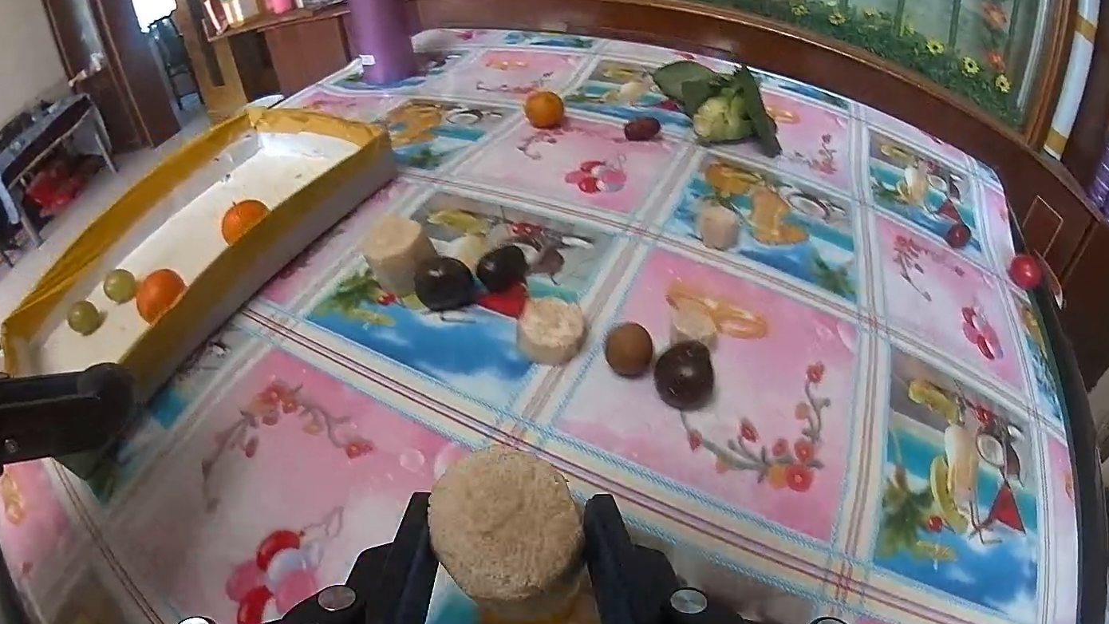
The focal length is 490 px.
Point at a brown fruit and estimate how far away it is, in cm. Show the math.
Pixel: (630, 348)
Edge pixels: (629, 321), (629, 378)
Size in the image = 378 - 321 = 57 px
True size ≈ 2.3 cm
Depth = focal length × true size / size in the image = 490 × 2.3 / 57 = 19.8 cm
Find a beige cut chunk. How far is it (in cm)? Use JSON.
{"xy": [499, 535], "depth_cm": 10.3}
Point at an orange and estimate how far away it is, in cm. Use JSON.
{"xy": [543, 109], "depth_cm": 34.2}
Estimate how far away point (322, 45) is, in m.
1.241
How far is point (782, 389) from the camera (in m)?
0.195
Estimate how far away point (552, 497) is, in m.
0.108
